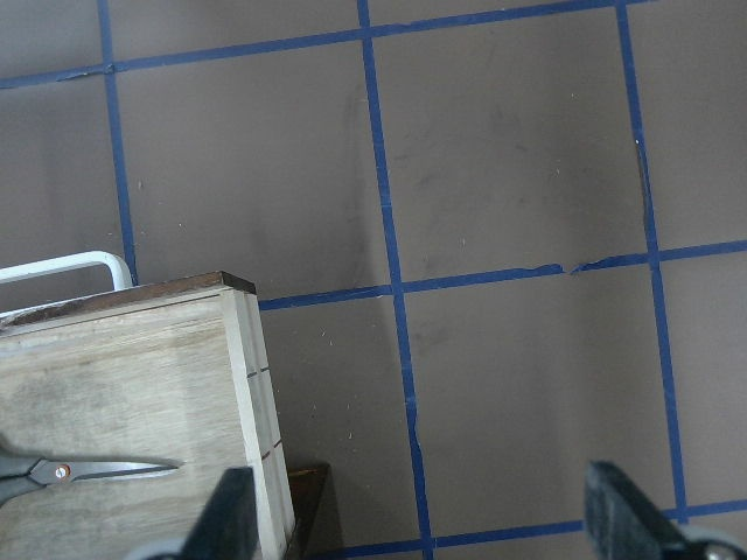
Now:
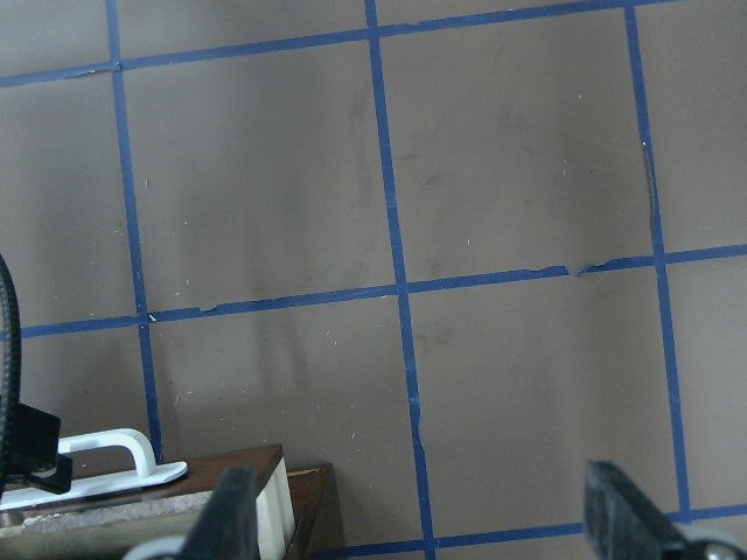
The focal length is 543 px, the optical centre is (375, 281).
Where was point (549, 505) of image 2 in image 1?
[546, 504]
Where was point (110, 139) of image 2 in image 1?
[103, 141]
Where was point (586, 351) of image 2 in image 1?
[582, 349]
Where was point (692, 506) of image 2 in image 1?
[689, 503]
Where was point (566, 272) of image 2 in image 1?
[561, 270]
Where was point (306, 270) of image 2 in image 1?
[301, 270]
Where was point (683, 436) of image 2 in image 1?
[679, 433]
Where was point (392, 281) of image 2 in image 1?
[388, 281]
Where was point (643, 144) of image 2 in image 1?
[636, 142]
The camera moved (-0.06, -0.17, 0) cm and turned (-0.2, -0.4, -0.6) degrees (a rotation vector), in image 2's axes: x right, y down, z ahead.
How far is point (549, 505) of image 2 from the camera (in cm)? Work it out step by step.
In image 1: (546, 504)
Lens distortion: small
Without the rotation = (546, 504) rotated by (0.2, 0.4, 0.6) degrees = (548, 504)
Disparity in x = 548 - 549 = -1 px, too small to triangulate
Depth ≈ 49.4 cm
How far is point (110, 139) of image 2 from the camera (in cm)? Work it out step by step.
In image 1: (103, 141)
Lens distortion: small
Without the rotation = (103, 141) rotated by (0.2, 0.4, 0.6) degrees = (109, 137)
Disparity in y = 137 - 139 = -2 px, too small to triangulate
Depth ≈ 50.1 cm
